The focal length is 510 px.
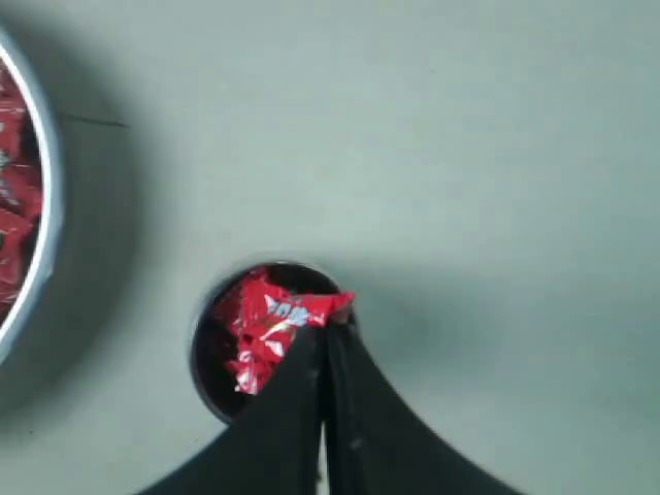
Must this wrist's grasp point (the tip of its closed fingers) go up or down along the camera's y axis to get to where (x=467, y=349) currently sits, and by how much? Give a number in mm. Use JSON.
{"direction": "down", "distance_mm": 38}

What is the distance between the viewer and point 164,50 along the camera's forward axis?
27.2cm

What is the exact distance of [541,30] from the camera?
0.311 metres

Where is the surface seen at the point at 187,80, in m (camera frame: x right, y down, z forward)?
(-0.075, -0.077, 0.273)

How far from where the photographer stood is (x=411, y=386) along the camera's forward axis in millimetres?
282

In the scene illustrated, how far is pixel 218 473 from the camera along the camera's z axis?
2.44 inches

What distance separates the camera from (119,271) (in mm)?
260

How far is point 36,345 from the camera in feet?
0.826

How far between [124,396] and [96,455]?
0.100ft

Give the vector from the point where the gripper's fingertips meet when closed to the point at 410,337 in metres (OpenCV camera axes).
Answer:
(0.046, 0.030, 0.163)

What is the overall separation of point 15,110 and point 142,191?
65 mm

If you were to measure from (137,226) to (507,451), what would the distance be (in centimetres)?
23.8

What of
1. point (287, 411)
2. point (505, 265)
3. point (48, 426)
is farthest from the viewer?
point (505, 265)

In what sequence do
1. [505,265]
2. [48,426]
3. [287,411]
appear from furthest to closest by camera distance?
1. [505,265]
2. [48,426]
3. [287,411]

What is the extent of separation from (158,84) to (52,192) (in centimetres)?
8.3

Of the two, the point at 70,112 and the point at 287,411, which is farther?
the point at 70,112

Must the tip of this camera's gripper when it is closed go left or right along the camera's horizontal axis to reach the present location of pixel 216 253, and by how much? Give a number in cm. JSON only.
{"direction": "left", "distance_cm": 5.9}

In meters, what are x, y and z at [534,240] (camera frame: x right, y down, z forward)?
(0.121, 0.009, 0.300)

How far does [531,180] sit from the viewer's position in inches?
11.89

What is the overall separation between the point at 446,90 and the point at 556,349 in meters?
0.164

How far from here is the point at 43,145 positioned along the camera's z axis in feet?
0.727

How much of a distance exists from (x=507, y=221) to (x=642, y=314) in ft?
0.334

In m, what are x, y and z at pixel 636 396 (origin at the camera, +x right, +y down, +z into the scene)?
(0.183, 0.101, 0.305)

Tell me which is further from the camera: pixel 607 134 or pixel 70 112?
pixel 607 134

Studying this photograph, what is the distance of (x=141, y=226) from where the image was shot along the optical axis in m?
0.264

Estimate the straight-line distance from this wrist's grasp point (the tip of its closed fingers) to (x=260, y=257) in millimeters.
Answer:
157

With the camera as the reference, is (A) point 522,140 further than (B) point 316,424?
Yes
